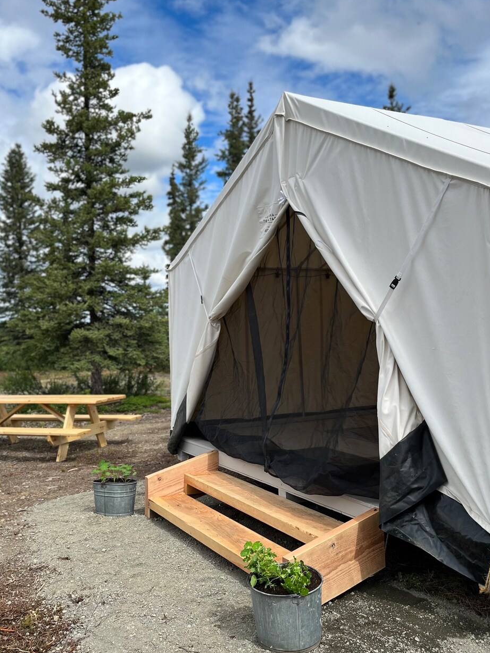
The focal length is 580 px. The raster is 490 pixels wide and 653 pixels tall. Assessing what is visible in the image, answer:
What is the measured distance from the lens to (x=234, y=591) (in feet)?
9.28

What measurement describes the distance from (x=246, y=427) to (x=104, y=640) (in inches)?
74.8

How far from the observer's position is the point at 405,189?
8.78 ft

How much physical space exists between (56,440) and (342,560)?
16.3 feet

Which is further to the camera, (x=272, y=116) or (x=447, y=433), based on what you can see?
(x=272, y=116)

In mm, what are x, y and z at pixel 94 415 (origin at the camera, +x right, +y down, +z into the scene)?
(-1649, 976, 6266)

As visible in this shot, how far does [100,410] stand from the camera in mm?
10569

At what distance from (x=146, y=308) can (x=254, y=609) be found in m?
9.31

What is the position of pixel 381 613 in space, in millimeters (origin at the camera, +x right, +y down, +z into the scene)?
(615, 1293, 2584)

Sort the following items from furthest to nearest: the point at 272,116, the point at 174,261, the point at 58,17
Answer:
1. the point at 58,17
2. the point at 174,261
3. the point at 272,116

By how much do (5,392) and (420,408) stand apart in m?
10.5

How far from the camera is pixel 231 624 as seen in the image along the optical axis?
98.3 inches

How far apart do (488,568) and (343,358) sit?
1811mm

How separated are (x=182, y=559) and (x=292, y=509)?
2.26ft

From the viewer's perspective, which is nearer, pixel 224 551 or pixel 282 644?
pixel 282 644

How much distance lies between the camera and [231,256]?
3956 mm

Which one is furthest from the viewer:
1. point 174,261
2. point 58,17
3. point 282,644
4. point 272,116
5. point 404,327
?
point 58,17

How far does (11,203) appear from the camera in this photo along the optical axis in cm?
2342

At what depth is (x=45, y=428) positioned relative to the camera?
19.8 feet

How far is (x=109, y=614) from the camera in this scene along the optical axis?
2581 mm

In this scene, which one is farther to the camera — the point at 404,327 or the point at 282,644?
the point at 404,327

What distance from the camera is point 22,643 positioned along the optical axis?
2.37 m

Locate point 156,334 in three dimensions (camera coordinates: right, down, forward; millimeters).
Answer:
(-1705, 162, 11138)
